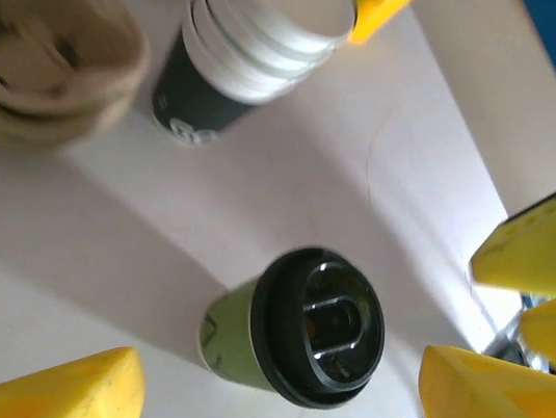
Question: What depth does the camera see pixel (285, 111) at?
[A] 10.7 inches
[B] 16.8 inches
Answer: [B]

Question: Find the depth of pixel (262, 341).
[A] 33.0 inches
[B] 66.9 inches
[C] 8.1 inches
[D] 16.3 inches
Answer: [C]

Question: Which lies at the greater depth: pixel (97, 63) or pixel (438, 339)?
[A] pixel (97, 63)
[B] pixel (438, 339)
Answer: [B]

